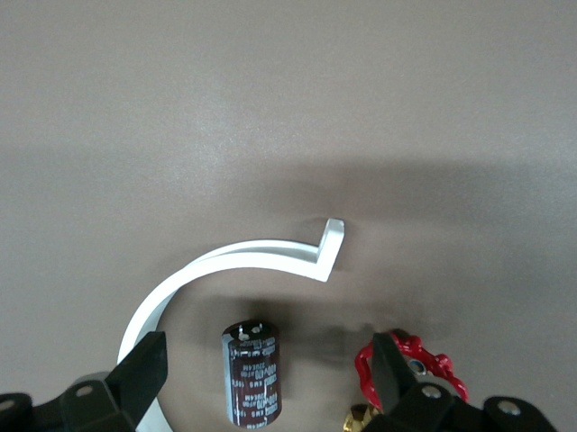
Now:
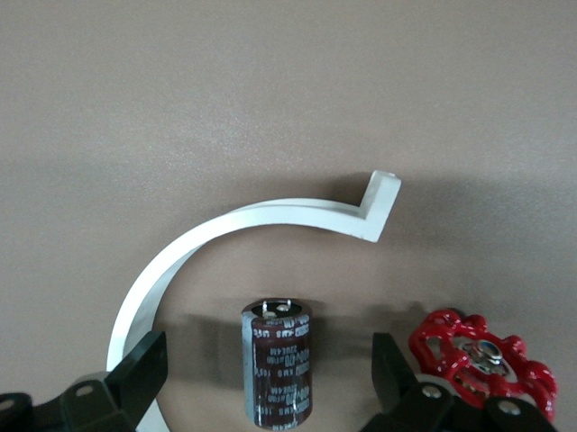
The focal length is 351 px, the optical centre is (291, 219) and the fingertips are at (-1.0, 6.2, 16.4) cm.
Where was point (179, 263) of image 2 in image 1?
[172, 294]
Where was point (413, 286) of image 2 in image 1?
[364, 311]
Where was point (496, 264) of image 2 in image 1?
[433, 292]
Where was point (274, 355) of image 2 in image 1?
[246, 370]
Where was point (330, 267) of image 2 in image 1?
[296, 295]
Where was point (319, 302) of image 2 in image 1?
[288, 323]
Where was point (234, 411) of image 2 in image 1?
[222, 411]
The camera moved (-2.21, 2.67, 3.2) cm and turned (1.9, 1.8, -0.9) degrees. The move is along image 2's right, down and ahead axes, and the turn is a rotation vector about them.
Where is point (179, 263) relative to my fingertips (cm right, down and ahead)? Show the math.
Same point in image 1: (172, 294)
Lens distortion: small
Without the rotation = (172, 294) rotated by (-1.9, -1.8, 0.9) degrees = (157, 305)
Disparity in y = 305 − 263 = 42 px
Pixels from centre = 305 − 219 = 86 px
Depth = (focal length × move down − pixels from centre × move ahead) / disparity = (351 × 2.67 − 86 × 3.2) / 42 = (937.17 − 275.2) / 42 = 661.97 / 42 = 15.8 cm
Right of the camera = (x − centre x) × depth / focal length = (179 − 291) × 15.8 / 351 = -5.0 cm
Down from the camera = (y − centre y) × depth / focal length = (263 − 219) × 15.8 / 351 = 2.0 cm
Offset = (right, down, depth) − fingertips = (-5.0, 2.0, 15.8) − (-1.0, 6.2, 16.4) = (-4.0, -4.2, -0.6) cm
Would the fingertips close on that exact spot? no
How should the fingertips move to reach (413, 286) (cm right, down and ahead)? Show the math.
Same point in image 1: (364, 311)
Lens distortion: small
Without the rotation = (364, 311) rotated by (-1.9, -1.8, 0.9) degrees = (352, 324)
Disparity in x = 352 − 413 = -61 px
Pixels from centre = 352 − 291 = 61 px
Depth = (focal length × move right − pixels from centre × move ahead) / disparity = (351 × (-2.21) − 61 × 3.2) / (-61) = (-775.71 − 195.2) / (-61) = -970.91 / (-61) = 15.9 cm
Right of the camera = (x − centre x) × depth / focal length = (413 − 291) × 15.9 / 351 = 5.5 cm
Down from the camera = (y − centre y) × depth / focal length = (286 − 219) × 15.9 / 351 = 3.0 cm
Offset = (right, down, depth) − fingertips = (5.5, 3.0, 15.9) − (-1.0, 6.2, 16.4) = (6.5, -3.2, -0.5) cm
Would the fingertips close on that exact spot? no
